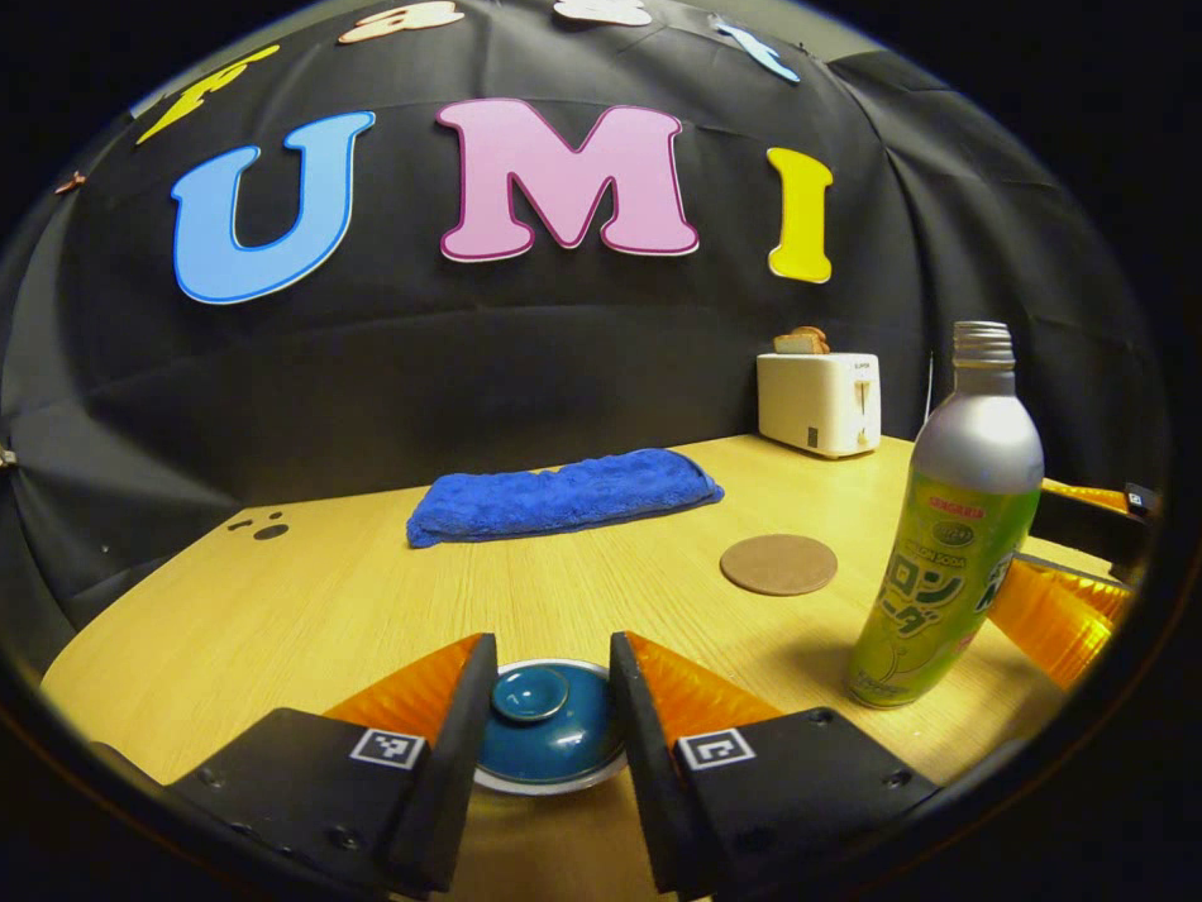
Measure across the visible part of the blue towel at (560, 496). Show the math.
Physical span ≈ 34.5 cm
Edge pixels: (413, 515), (709, 477)
Span in the image = sqrt((709 - 413)^2 + (515 - 477)^2) = 298 px
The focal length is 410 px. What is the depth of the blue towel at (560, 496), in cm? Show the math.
Depth = focal length * physical span / span in the image = 410 * 34.5 / 298 = 47.5 cm
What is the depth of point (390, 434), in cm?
57.8
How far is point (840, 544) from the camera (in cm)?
29.1
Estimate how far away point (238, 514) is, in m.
0.563
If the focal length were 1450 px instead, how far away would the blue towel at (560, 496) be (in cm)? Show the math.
Depth = focal length * physical span / span in the image = 1450 * 34.5 / 298 = 167.9 cm
